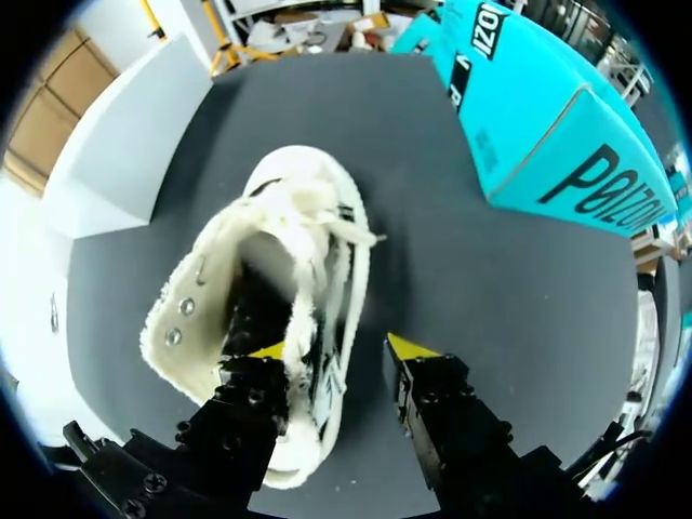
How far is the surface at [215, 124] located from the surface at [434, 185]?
approximately 29.2 cm
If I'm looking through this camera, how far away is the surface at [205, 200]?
approximately 21.0 cm
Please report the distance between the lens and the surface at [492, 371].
approximately 14.9 cm
